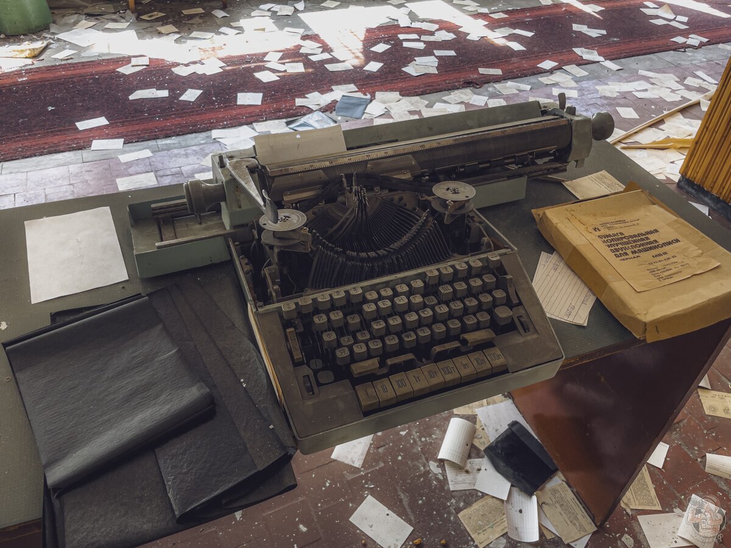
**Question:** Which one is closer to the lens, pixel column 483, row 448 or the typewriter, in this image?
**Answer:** typewriter

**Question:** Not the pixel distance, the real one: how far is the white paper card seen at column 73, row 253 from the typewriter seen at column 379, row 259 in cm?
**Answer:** 43.0

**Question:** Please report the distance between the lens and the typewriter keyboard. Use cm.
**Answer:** 94.2

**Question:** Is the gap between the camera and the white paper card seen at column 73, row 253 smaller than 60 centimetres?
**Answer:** Nope.

